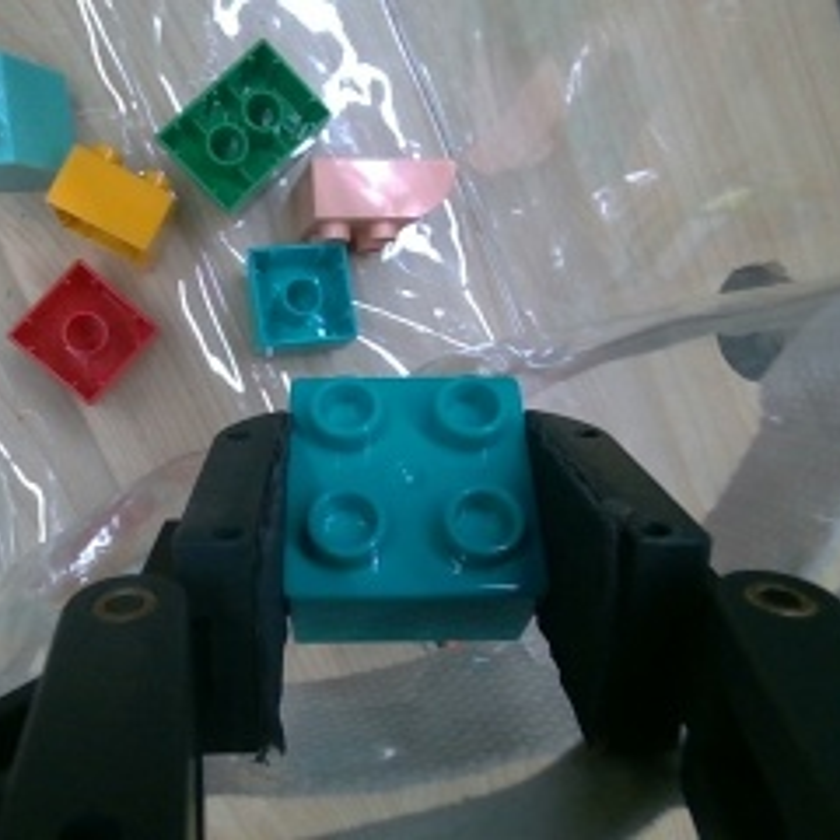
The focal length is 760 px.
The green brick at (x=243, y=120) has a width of 4.6 cm.
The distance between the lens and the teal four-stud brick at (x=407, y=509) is 9.7 cm.
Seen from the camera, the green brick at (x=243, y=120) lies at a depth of 23.6 cm.
